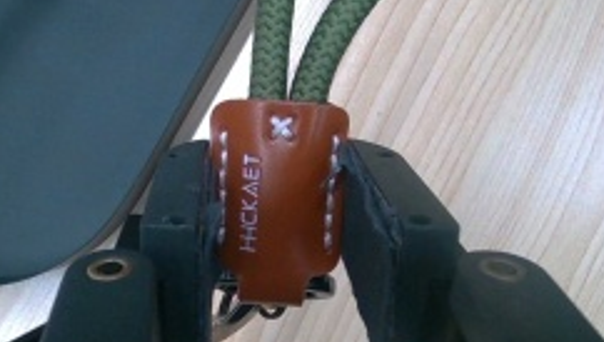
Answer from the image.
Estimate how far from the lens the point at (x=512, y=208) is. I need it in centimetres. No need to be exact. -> 26 centimetres.
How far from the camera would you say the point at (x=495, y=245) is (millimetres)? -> 263 millimetres.
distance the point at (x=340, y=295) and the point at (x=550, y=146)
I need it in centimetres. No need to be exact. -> 12 centimetres.
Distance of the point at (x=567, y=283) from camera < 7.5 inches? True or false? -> False.
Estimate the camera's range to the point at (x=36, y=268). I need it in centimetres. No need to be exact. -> 24 centimetres.
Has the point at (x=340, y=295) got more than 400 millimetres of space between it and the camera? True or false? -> False.
